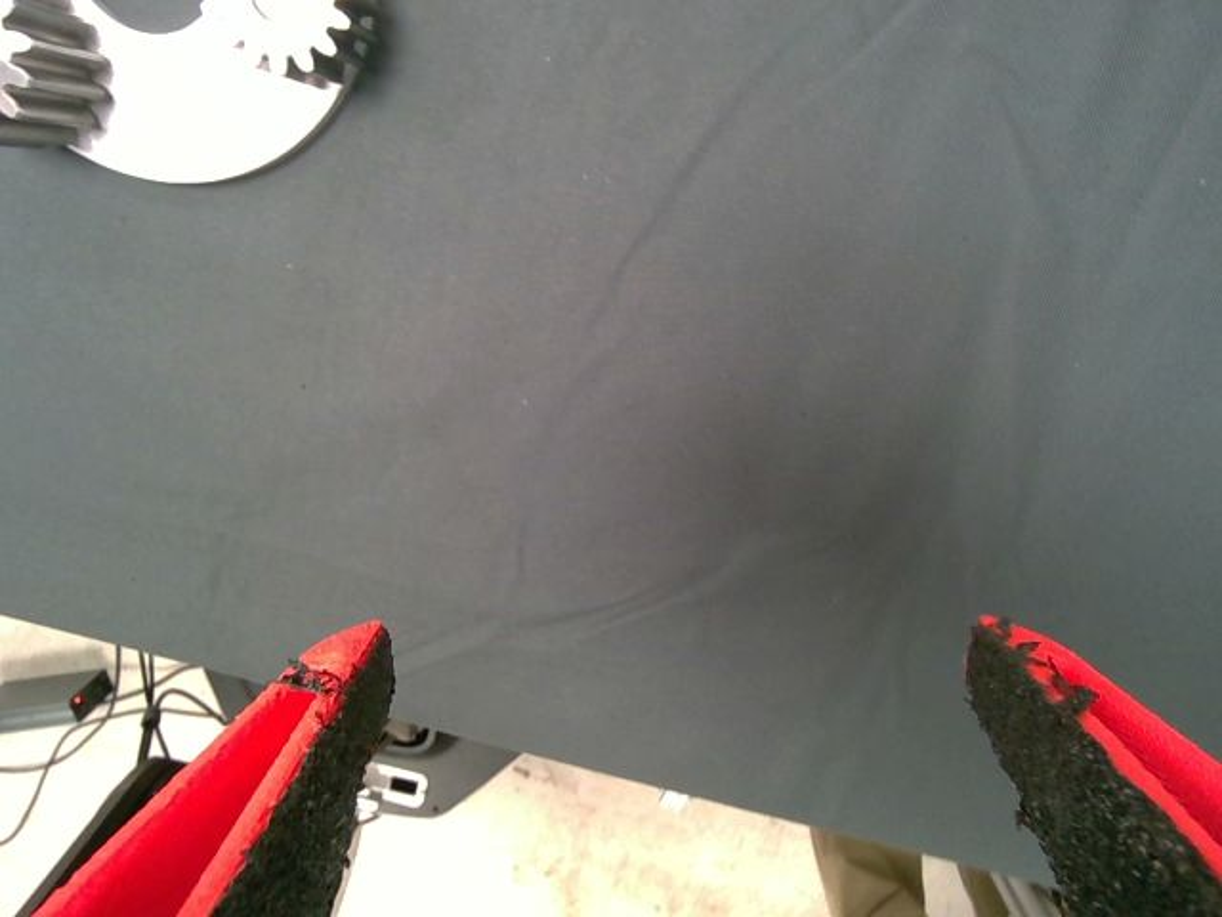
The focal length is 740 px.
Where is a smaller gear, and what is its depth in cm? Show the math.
Pixel: (302, 39)
Endpoints: (226, 41), (373, 41)
Size in pixels = 373 − 226 = 147 px
Physical size ≈ 4.4 cm
Depth = focal length × physical size / size in pixels = 740 × 4.4 / 147 = 22.1 cm
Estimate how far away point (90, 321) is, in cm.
27.3
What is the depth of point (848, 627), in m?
0.309
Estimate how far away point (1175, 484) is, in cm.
28.5
